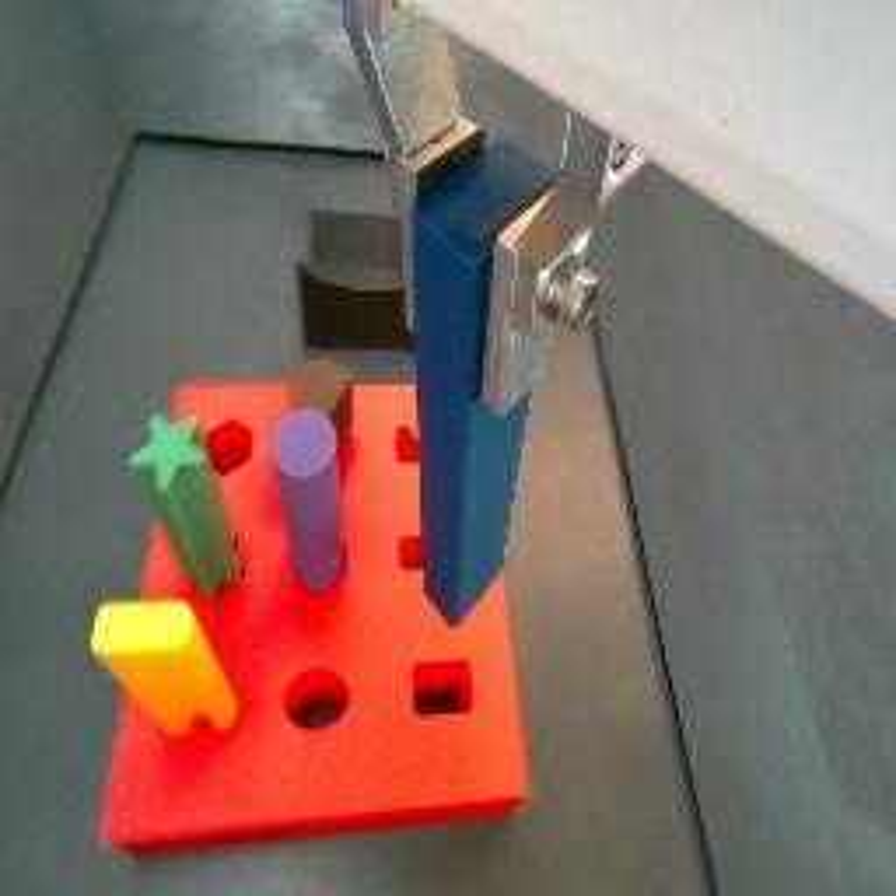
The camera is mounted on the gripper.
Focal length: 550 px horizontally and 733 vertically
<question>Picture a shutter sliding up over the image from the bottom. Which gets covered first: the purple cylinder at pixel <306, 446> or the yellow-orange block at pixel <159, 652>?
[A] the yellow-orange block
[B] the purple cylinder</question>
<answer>A</answer>
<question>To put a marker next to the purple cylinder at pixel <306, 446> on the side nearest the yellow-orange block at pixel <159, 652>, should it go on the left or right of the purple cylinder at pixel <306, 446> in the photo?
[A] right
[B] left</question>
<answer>B</answer>
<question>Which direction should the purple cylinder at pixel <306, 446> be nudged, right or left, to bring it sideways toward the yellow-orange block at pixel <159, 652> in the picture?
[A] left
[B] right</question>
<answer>A</answer>
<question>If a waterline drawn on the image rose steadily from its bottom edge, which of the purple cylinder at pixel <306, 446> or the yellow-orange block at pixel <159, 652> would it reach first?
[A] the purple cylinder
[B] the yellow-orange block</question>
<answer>B</answer>
